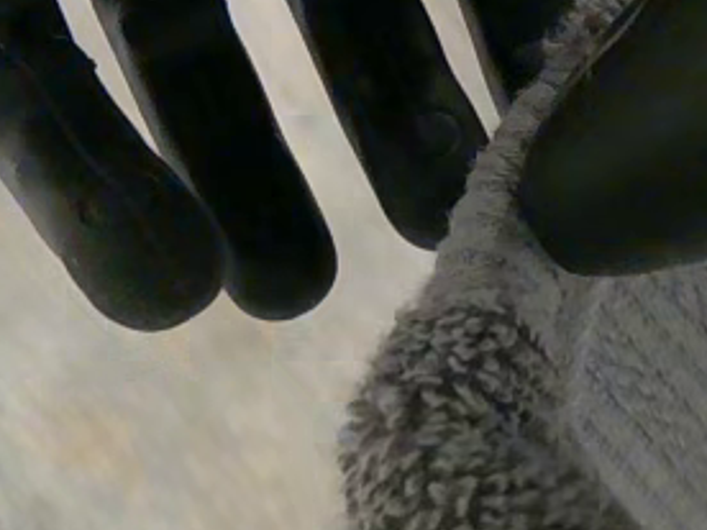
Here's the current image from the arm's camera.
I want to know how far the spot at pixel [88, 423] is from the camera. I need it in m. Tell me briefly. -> The z-distance from the camera to the spot at pixel [88, 423] is 0.692 m.
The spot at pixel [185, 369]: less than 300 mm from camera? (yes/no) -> no
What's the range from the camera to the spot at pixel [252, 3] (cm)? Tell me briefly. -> The distance from the camera to the spot at pixel [252, 3] is 73.4 cm.
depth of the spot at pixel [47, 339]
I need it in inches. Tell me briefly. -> The spot at pixel [47, 339] lies at roughly 27.6 in from the camera.
